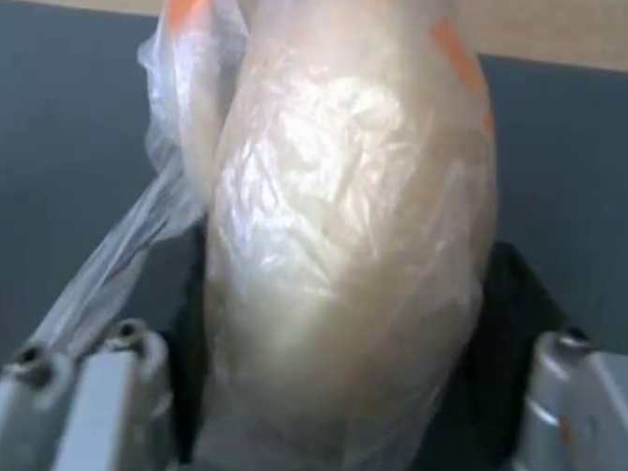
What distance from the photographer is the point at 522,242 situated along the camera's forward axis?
0.142 meters

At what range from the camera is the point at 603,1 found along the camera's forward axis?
0.645ft

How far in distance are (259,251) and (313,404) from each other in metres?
0.024

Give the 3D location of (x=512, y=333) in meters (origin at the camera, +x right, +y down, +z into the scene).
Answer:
(0.038, 0.014, 0.090)

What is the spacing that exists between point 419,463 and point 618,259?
0.072 m

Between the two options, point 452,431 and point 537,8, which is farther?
point 537,8

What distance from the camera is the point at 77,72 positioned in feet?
0.869

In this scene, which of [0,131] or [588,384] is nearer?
[588,384]

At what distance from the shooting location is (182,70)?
12.1 cm

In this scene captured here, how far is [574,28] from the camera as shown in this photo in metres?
0.191

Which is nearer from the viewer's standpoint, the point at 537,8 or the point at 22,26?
the point at 537,8

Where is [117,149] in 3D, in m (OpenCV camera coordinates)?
(-0.094, -0.031, 0.213)

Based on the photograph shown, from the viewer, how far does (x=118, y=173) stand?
0.668ft

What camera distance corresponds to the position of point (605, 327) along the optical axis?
0.124 metres

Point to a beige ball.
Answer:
(346, 212)

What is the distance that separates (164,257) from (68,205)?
0.409 feet

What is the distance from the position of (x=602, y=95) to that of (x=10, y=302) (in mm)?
229

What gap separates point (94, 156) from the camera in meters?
0.214
